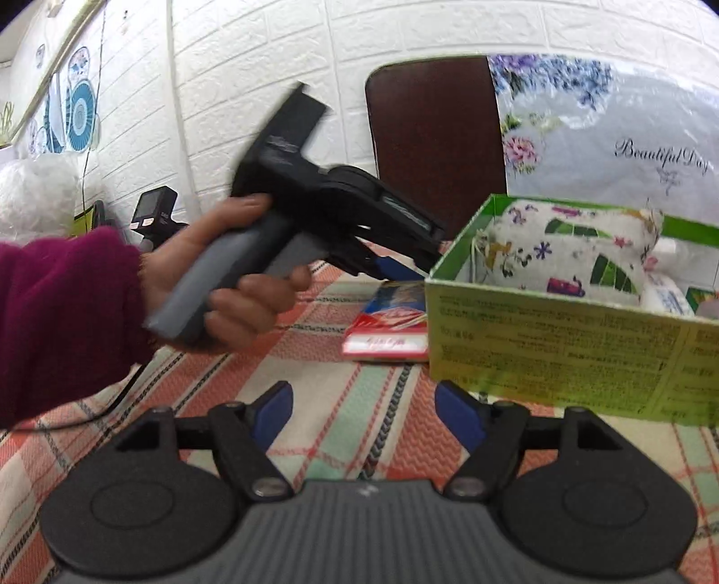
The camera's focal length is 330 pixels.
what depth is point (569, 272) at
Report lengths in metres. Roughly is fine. 0.16 m, roughly.
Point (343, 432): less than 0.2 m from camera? Yes.
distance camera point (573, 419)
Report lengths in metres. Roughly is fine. Around 0.08 m.
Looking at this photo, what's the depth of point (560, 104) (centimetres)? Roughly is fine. Point (560, 104) sits about 30 cm away.
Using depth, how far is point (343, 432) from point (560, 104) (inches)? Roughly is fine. About 16 in.
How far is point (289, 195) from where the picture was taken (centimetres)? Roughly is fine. It's roughly 18 cm from the lens.
